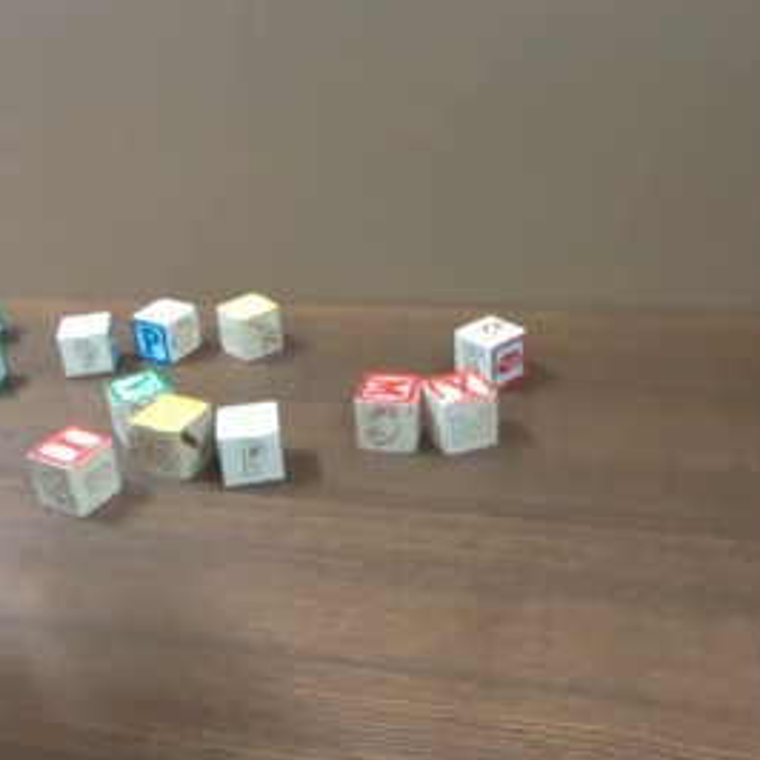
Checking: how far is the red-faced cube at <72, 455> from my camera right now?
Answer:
Its depth is about 440 millimeters.
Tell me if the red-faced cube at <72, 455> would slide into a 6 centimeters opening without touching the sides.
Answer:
Yep.
